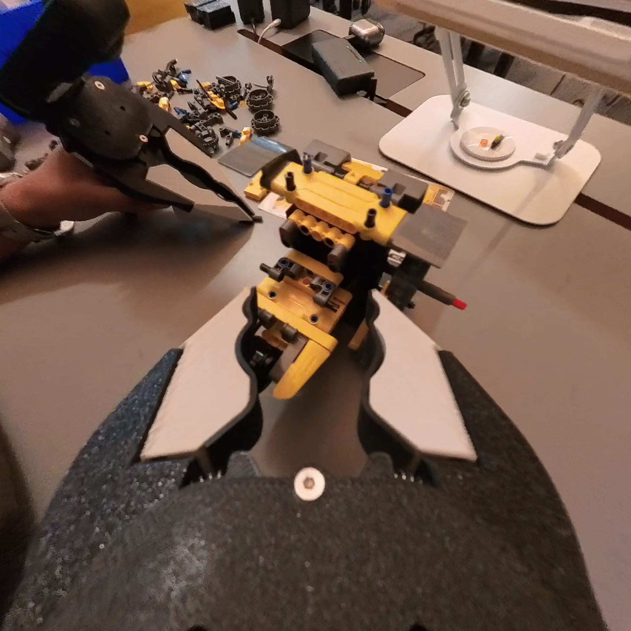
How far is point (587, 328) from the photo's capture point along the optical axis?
227 millimetres

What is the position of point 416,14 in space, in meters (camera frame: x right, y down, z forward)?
(0.087, -0.260, 0.229)

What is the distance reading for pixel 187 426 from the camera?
0.067 m

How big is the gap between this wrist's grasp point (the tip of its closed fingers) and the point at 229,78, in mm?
463

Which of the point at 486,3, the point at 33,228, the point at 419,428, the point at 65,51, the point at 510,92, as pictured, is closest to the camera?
the point at 419,428

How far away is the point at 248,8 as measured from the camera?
0.511 meters

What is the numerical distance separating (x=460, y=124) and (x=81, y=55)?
1.281 feet

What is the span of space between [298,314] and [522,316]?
0.210 metres

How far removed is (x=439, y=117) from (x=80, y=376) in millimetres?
512

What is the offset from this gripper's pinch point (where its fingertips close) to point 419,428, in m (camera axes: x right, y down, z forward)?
(0.026, 0.043, -0.086)

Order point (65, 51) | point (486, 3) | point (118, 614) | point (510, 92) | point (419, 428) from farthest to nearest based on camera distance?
1. point (510, 92)
2. point (486, 3)
3. point (65, 51)
4. point (419, 428)
5. point (118, 614)

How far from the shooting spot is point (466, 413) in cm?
7.0

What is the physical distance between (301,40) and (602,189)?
0.540m

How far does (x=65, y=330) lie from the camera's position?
9.79 inches

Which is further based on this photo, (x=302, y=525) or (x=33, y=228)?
(x=33, y=228)

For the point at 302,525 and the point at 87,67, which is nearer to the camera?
the point at 302,525

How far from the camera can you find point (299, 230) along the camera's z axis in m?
0.155

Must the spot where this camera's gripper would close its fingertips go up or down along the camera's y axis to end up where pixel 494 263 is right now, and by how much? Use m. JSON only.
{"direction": "up", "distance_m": 0.037}

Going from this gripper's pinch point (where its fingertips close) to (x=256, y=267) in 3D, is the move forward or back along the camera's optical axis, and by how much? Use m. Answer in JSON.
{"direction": "forward", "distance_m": 0.119}

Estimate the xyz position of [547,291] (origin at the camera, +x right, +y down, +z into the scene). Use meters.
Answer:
(0.215, -0.022, 0.245)

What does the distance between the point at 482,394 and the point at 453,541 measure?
42mm

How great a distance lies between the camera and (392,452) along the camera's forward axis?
69 millimetres

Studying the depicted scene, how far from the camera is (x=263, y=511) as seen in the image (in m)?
0.048

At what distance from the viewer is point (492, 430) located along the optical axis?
0.217ft

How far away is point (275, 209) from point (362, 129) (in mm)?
183

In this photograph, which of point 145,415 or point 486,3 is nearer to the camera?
point 145,415

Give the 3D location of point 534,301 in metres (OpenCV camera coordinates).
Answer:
(0.199, -0.012, 0.241)
